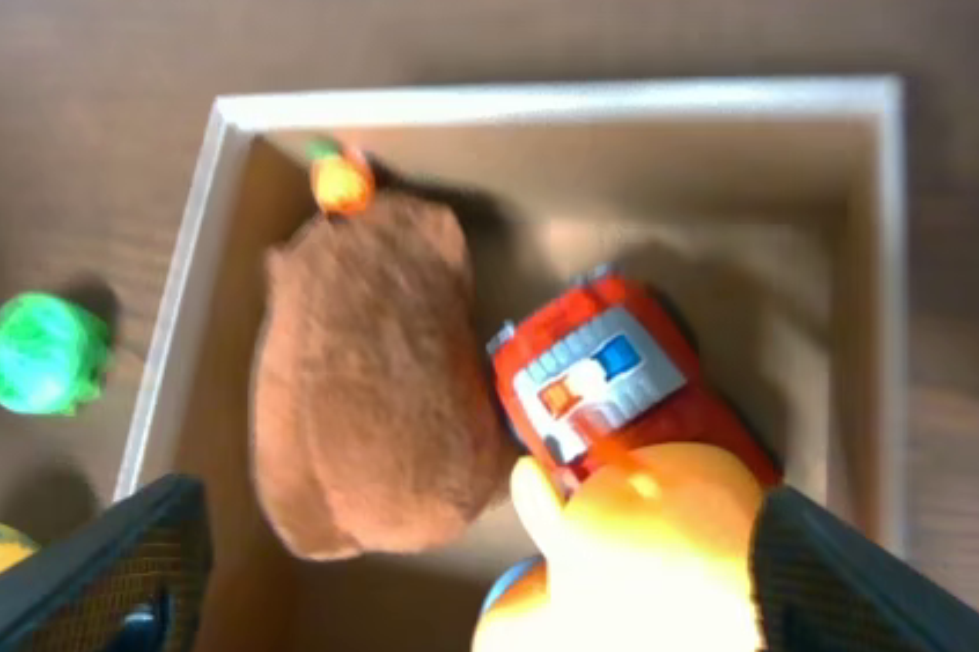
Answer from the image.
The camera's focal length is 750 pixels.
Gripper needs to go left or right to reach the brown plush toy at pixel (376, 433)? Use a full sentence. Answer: To grasp the brown plush toy at pixel (376, 433), the jaws have to slide left.
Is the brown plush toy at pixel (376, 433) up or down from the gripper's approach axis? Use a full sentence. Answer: For pointing at the brown plush toy at pixel (376, 433), the required vertical shift in the gripper's own frame is down.
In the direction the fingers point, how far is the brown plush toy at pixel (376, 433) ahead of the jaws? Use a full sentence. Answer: Along where the gripper points, the separation between its tips and the brown plush toy at pixel (376, 433) is 9.0 cm.
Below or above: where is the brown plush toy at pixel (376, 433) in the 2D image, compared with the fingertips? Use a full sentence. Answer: The brown plush toy at pixel (376, 433) appears above the fingertips in the 2D image.
